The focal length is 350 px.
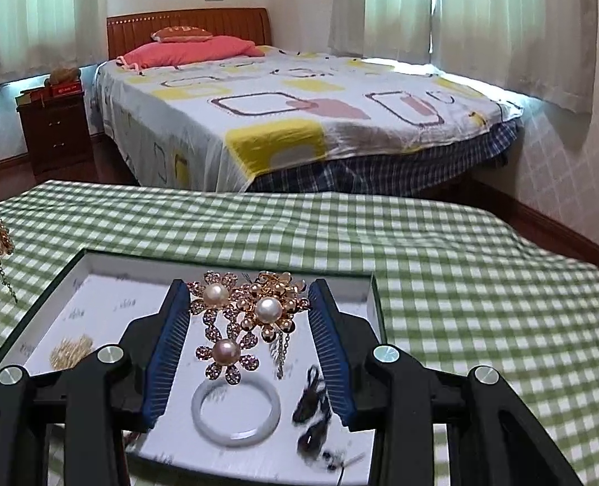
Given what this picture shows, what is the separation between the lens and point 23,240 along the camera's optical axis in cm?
40.3

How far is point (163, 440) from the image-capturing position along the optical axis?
22.0 cm

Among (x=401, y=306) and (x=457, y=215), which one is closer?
(x=401, y=306)

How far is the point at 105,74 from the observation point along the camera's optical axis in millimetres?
1659

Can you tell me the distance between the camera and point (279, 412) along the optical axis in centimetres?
25.1

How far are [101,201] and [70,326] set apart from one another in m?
0.336

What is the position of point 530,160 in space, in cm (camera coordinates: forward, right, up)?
(137.8, 114.8, 35.5)

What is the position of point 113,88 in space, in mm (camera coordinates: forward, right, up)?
(1444, -937, 782)

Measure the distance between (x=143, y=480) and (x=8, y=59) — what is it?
253.4cm

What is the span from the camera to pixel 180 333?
95 millimetres

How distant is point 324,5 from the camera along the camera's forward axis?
2018mm

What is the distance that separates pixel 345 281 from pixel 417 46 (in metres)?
1.729

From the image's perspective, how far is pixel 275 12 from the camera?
244.0cm

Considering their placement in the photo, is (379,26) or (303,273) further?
(379,26)

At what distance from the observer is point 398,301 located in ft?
1.210

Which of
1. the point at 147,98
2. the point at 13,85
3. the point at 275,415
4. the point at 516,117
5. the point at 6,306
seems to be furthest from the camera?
the point at 13,85

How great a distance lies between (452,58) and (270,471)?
181.4 centimetres

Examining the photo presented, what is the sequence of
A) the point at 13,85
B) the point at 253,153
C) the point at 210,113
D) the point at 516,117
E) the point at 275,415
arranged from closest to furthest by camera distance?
the point at 275,415 → the point at 253,153 → the point at 210,113 → the point at 516,117 → the point at 13,85

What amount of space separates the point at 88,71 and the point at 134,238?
2.209 m

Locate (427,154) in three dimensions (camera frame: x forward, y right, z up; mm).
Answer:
(960, 389, 253)

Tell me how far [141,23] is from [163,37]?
1.180 feet

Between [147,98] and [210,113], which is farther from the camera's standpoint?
[147,98]

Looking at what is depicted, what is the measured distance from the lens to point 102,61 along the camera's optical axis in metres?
1.846
